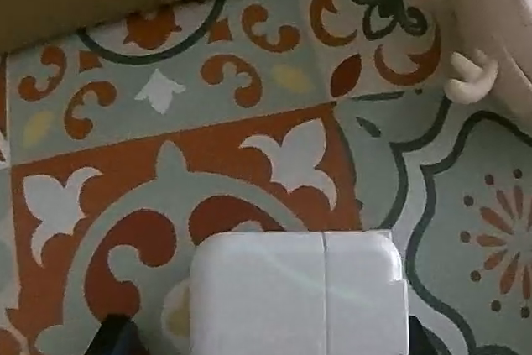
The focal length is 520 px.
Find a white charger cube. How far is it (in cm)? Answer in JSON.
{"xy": [299, 321], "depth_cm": 9.7}
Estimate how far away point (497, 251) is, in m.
0.133
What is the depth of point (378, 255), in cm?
10.1
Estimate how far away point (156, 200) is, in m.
0.133
